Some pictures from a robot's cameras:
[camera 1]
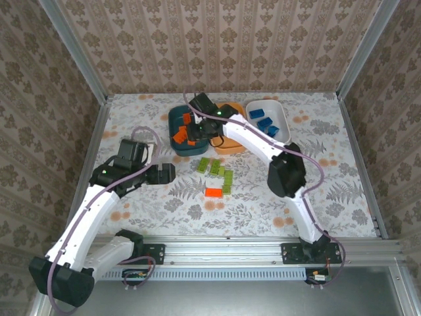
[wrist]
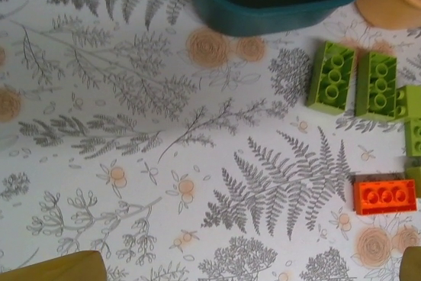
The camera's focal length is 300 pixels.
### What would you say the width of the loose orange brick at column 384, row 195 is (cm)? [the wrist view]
3.3 centimeters

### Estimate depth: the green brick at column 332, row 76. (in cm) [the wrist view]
28.6 centimeters

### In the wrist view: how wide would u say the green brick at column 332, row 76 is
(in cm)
3.6 centimeters

